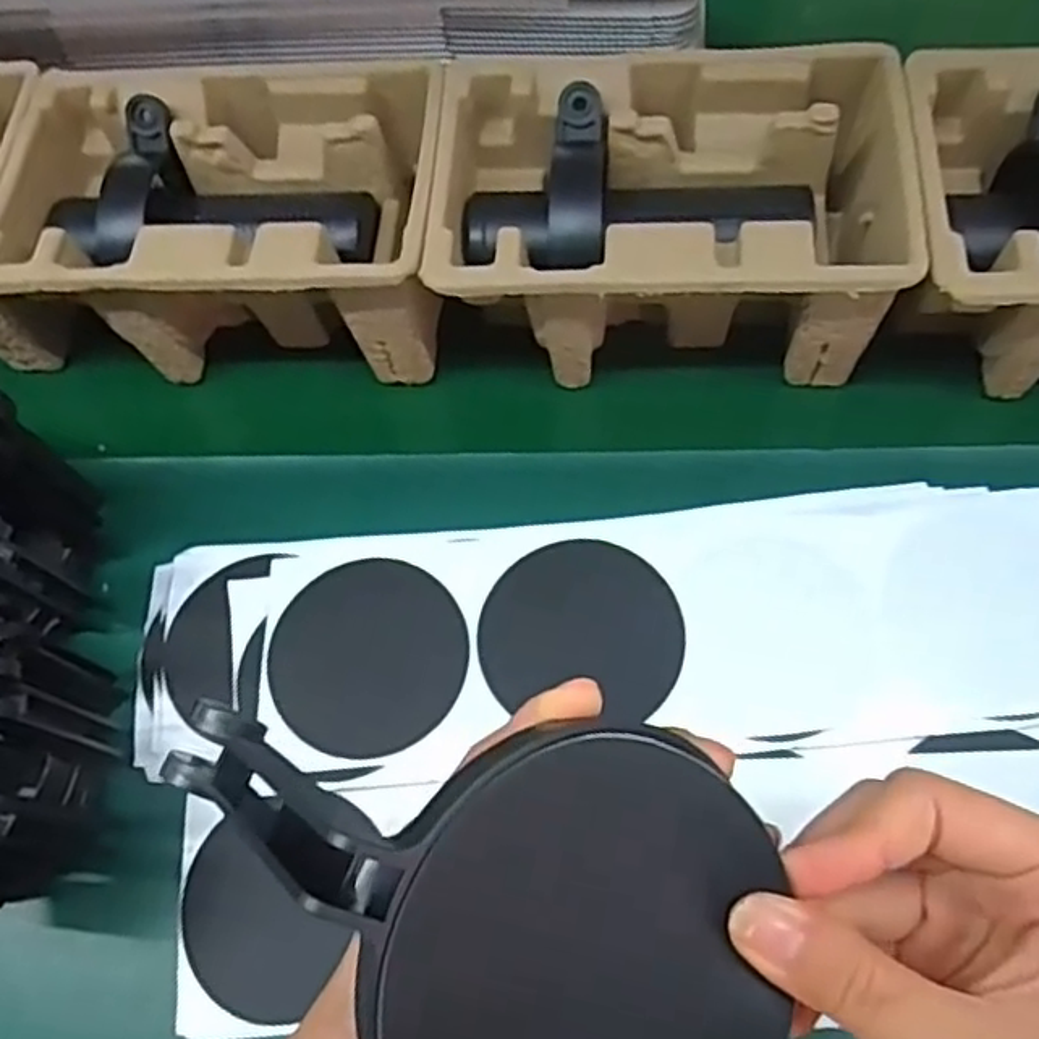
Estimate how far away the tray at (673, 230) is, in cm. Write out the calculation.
Opposite edges: (426, 221), (923, 221)
True size ≈ 25.6 cm
Size in pixels = 923 − 426 = 497 px
Focal length ≈ 930 px
Distance from the camera = focal length × true size ÷ size in pixels = 930 × 25.6 ÷ 497 = 47.9 cm
